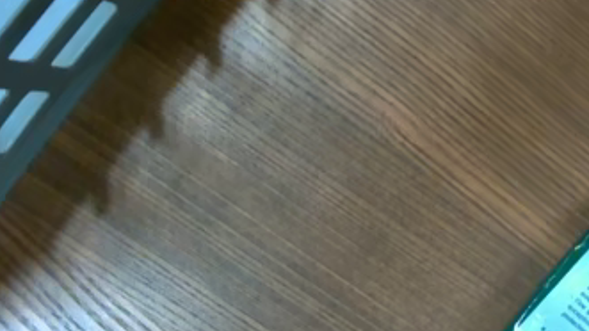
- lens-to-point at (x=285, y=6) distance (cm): 24.1
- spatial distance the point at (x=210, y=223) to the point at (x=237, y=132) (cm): 3.9
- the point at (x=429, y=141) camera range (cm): 23.0
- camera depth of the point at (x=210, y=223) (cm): 24.7
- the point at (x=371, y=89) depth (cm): 23.4
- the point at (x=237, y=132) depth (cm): 24.4
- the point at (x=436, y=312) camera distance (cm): 22.9
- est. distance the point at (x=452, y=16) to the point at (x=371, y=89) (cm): 4.3
